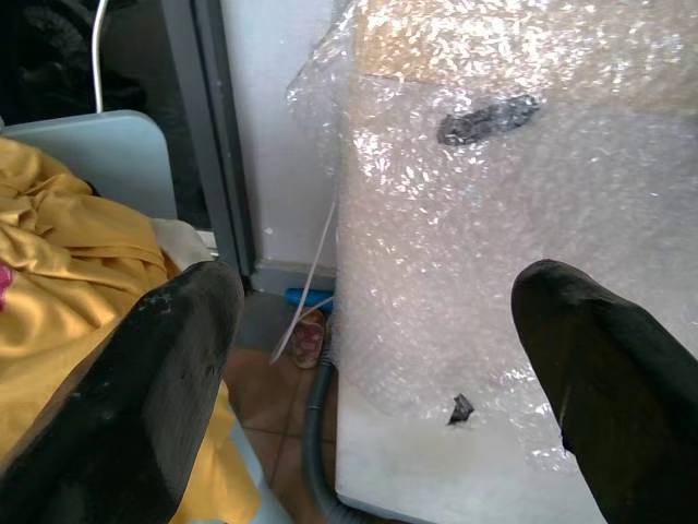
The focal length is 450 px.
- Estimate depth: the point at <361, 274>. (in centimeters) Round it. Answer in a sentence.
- In this image, the depth of the point at <361, 274> is roughly 34 centimeters.
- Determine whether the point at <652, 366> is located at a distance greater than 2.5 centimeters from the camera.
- yep
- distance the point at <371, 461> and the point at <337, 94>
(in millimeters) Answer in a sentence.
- The distance separating the point at <371, 461> and the point at <337, 94> is roughly 519 millimeters.
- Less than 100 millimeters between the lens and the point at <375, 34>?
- nope
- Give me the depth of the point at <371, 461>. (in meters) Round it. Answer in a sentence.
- The point at <371, 461> lies at roughly 0.62 meters from the camera.
